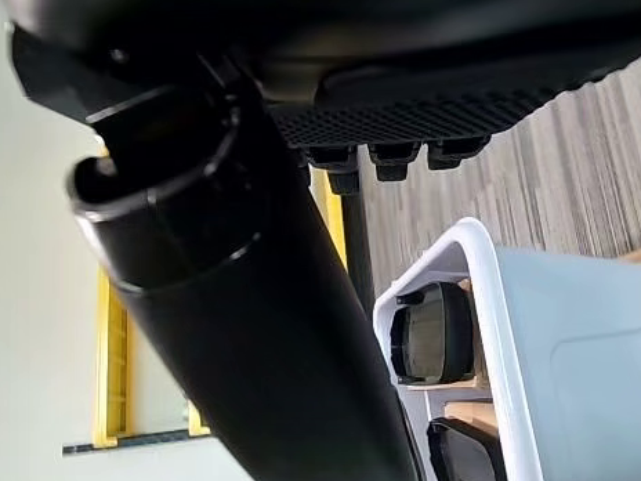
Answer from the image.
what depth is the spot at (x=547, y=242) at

~0.912 m.

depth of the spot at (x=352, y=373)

~0.071 m.

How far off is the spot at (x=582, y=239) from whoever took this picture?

~0.815 m.

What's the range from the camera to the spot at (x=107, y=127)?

~0.053 m.

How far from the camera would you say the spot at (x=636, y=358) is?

~0.480 m.

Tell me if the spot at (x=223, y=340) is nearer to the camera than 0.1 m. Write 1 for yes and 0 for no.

1

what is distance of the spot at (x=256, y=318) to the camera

~0.061 m.

